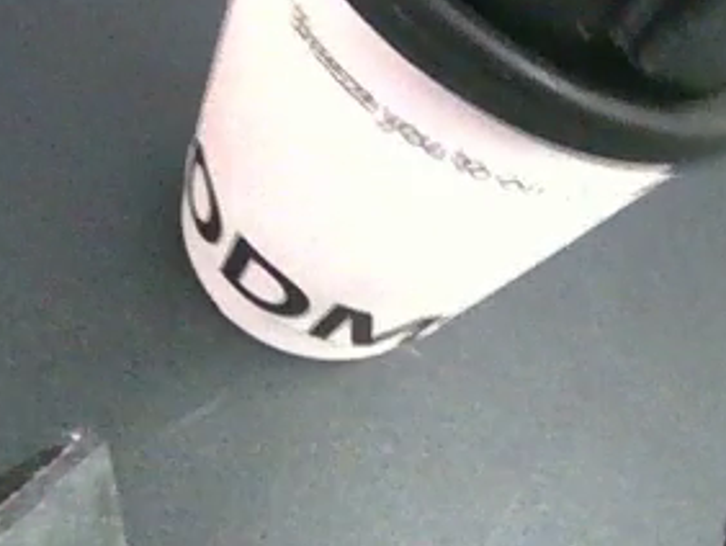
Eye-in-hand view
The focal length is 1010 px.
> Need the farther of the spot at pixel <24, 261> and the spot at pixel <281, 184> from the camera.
the spot at pixel <24, 261>
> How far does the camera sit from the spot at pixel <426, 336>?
22.5 cm
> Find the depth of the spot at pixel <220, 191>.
17.9 cm
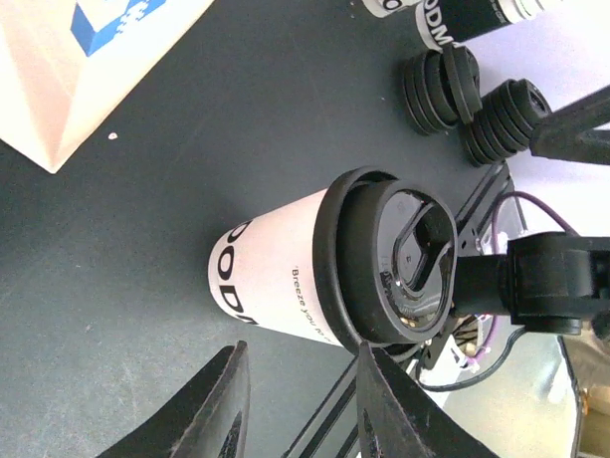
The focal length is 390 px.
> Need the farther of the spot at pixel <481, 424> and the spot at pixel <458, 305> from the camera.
the spot at pixel <481, 424>
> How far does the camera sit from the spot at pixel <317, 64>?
33.3 cm
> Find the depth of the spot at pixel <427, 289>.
17.4 cm
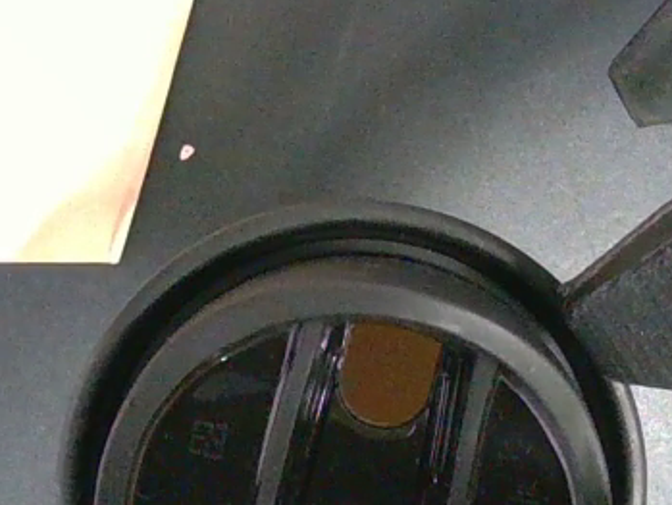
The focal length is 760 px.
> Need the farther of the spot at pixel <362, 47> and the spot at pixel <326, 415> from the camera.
the spot at pixel <362, 47>
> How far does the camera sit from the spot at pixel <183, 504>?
10.3 cm
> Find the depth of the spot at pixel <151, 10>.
19.0 cm
